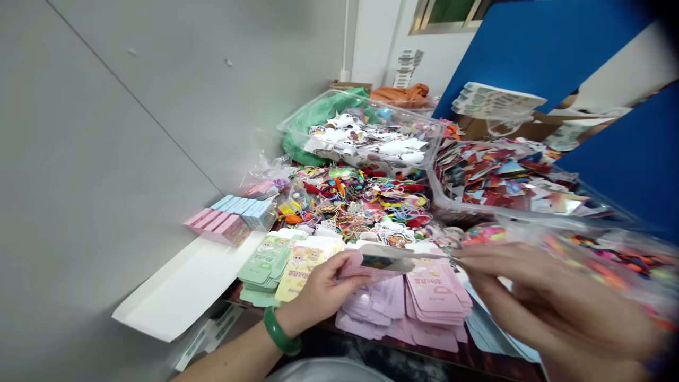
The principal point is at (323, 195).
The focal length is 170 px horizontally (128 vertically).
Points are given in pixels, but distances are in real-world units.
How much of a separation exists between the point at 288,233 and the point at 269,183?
0.770 feet

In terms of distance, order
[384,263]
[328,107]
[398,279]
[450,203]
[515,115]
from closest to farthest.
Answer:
[384,263]
[398,279]
[450,203]
[328,107]
[515,115]

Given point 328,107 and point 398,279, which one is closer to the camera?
point 398,279

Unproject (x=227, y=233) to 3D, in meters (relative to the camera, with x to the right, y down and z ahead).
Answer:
(-0.212, 0.112, 0.366)

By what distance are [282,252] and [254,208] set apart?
155 mm

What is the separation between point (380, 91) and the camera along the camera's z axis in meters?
1.386

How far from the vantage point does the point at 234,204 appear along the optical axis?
420 mm

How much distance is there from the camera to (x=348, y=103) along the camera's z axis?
24.85 inches

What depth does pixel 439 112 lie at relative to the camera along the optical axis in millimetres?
1002

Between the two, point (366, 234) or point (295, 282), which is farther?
point (366, 234)

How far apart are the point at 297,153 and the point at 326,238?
47.0 centimetres

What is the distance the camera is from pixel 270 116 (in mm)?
1215

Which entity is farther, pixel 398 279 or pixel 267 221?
pixel 267 221

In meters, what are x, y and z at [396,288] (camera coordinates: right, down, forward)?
(0.123, 0.209, 0.282)

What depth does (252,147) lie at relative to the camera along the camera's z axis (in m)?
1.133

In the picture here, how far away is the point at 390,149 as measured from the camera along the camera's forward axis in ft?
1.607

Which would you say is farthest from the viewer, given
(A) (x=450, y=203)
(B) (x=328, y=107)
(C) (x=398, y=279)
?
(B) (x=328, y=107)

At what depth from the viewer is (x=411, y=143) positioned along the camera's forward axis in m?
0.514

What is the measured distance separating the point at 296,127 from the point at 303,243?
18.51 inches

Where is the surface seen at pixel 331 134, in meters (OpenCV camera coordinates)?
(0.024, -0.286, 0.585)

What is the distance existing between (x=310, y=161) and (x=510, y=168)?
582mm

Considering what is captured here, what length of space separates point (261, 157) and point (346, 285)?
54.9cm

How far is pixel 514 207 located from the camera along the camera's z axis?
0.371 metres
